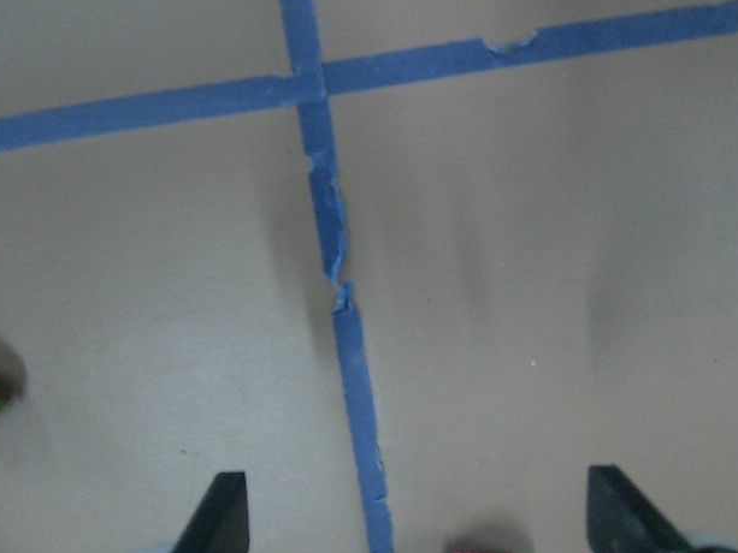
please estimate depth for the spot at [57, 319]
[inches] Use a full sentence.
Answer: The spot at [57, 319] sits 7.3 inches from the camera.
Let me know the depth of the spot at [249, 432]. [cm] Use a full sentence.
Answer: The z-distance from the camera to the spot at [249, 432] is 19.6 centimetres.
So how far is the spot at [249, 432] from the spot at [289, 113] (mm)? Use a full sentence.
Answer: A string stretched from the spot at [249, 432] to the spot at [289, 113] would measure 109 millimetres.
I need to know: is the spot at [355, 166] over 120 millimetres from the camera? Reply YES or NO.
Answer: YES
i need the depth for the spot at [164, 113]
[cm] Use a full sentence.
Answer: The distance between the lens and the spot at [164, 113] is 17.1 centimetres.
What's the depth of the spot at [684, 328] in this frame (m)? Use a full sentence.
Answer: Measured from the camera, the spot at [684, 328] is 0.193 metres away.
